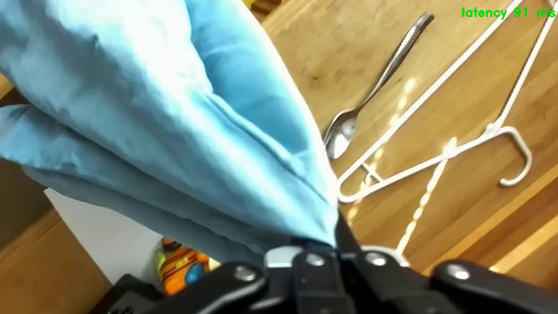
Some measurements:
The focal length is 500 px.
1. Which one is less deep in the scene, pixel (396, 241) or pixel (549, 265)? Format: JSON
{"value": "pixel (549, 265)"}
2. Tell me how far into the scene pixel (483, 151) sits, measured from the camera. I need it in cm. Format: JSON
{"value_cm": 77}
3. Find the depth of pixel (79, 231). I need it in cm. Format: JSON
{"value_cm": 57}
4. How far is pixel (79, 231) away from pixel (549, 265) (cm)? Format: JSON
{"value_cm": 58}
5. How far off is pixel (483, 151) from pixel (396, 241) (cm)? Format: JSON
{"value_cm": 18}
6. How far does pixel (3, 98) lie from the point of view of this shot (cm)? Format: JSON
{"value_cm": 57}
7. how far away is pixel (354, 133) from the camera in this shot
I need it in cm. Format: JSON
{"value_cm": 68}
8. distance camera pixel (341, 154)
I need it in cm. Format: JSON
{"value_cm": 68}
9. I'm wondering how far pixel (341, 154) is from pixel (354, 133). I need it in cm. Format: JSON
{"value_cm": 3}
